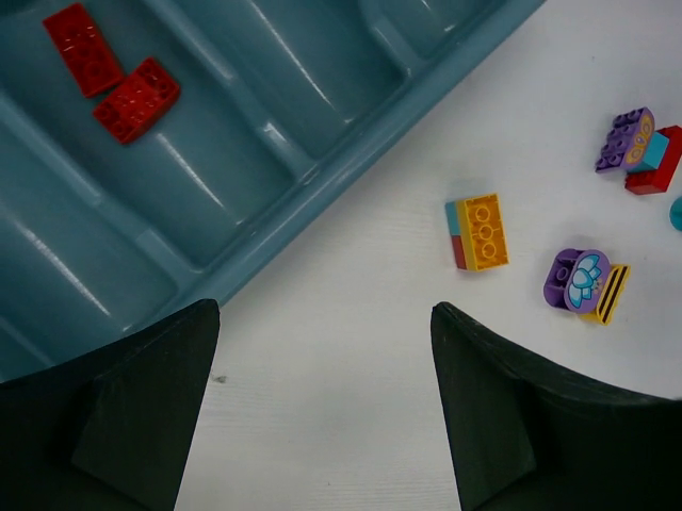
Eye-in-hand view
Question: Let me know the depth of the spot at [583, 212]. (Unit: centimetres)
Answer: 41.8 centimetres

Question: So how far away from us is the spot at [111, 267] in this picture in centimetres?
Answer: 33.1 centimetres

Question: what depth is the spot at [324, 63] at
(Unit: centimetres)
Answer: 35.2 centimetres

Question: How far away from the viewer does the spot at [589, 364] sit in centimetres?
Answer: 42.9 centimetres

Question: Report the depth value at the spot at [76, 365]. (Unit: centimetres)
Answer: 8.7 centimetres

